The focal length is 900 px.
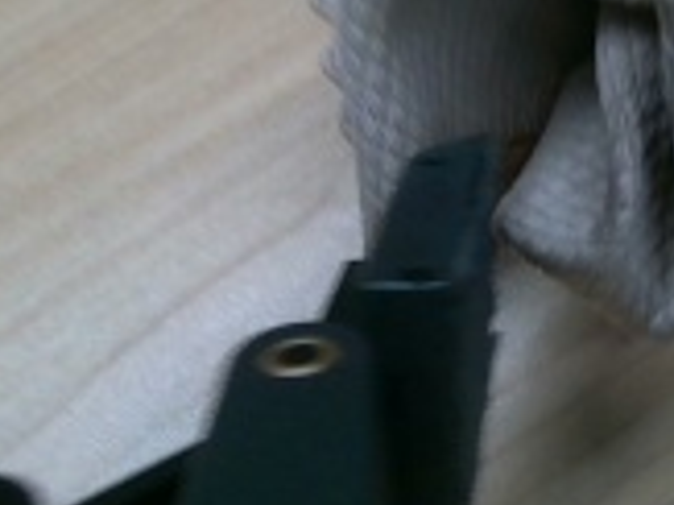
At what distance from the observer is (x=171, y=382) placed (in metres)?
0.14

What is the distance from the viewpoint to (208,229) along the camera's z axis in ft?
0.50

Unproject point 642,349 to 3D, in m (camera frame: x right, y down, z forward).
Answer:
(0.045, 0.015, 0.128)

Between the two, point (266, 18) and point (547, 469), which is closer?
point (547, 469)

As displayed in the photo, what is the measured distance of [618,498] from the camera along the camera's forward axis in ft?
0.40

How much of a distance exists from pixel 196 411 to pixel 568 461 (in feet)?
0.18

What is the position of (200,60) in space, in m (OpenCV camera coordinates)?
(-0.023, -0.034, 0.166)

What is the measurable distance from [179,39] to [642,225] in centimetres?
10.2

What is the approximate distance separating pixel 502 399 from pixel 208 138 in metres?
0.07

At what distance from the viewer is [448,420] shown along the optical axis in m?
0.07

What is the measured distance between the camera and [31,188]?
162 millimetres

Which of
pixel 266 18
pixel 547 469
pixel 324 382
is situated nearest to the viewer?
pixel 324 382

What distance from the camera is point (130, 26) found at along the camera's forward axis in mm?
172

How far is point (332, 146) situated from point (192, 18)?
40mm

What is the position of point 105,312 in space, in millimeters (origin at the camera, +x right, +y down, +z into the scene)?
(-34, 9, 150)

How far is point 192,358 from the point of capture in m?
0.14

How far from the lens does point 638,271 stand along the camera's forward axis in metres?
0.10

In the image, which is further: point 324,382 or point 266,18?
point 266,18

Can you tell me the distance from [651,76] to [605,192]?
1.4cm

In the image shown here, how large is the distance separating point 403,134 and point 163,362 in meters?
0.06

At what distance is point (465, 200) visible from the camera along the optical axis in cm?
8.5

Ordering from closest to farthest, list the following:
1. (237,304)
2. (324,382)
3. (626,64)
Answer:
(324,382) < (626,64) < (237,304)

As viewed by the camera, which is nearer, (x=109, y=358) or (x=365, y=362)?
(x=365, y=362)
